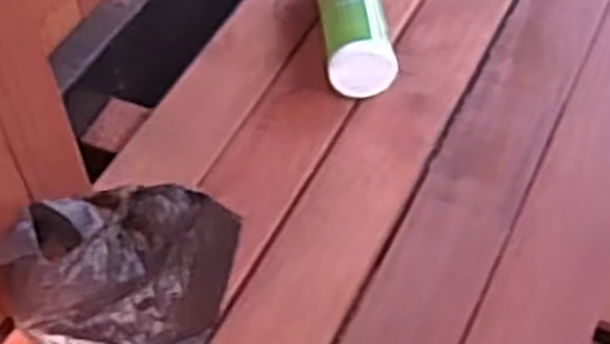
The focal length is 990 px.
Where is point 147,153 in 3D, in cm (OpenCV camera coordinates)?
(-14.9, -1.8, 94.1)

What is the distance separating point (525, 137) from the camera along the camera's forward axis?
2.994ft

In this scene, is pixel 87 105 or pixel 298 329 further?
pixel 87 105

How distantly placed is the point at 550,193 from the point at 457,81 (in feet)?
0.521

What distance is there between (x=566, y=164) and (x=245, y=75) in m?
0.329

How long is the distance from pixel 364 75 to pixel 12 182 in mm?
345

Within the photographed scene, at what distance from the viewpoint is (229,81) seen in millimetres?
999

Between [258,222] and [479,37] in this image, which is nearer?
[258,222]

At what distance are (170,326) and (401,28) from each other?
0.424 metres

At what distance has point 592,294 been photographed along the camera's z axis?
812 mm

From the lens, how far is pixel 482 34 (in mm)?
1013

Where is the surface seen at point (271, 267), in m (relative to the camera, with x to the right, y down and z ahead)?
(-0.028, 0.080, 0.843)

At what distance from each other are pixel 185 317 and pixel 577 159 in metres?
0.382

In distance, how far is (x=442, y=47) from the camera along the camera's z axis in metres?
1.002

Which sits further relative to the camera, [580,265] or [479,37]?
[479,37]

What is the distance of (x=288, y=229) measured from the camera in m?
0.871

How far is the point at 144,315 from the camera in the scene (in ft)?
2.532

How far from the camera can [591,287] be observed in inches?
32.12

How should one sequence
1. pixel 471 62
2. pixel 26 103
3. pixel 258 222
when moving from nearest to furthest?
pixel 26 103, pixel 258 222, pixel 471 62

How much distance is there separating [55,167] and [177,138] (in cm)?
16.5

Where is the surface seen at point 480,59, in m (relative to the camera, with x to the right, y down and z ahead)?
(0.177, -0.113, 0.987)

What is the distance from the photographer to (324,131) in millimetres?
946

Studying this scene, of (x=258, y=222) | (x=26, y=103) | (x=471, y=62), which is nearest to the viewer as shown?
(x=26, y=103)
